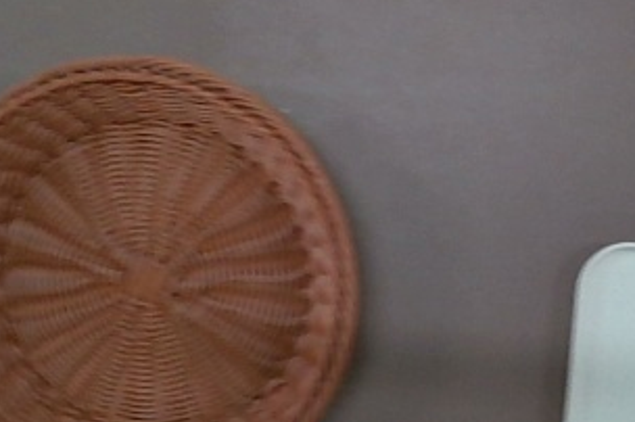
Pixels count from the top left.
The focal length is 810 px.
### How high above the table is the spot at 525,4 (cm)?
0.0 cm

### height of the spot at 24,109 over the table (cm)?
5.1 cm

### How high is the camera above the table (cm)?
56.0 cm

